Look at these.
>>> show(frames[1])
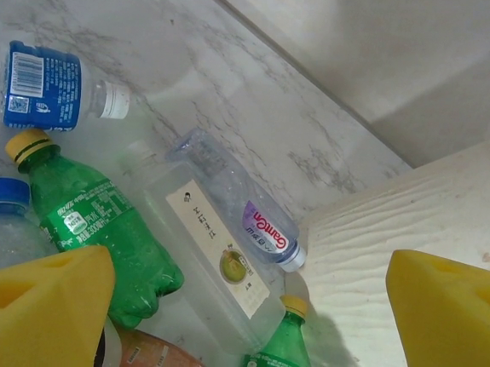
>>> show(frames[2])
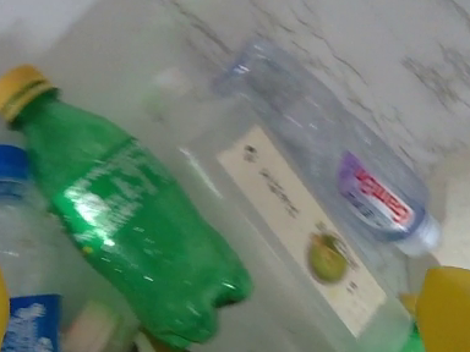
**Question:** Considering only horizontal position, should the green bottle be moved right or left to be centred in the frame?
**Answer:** right

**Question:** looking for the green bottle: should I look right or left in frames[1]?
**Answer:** left

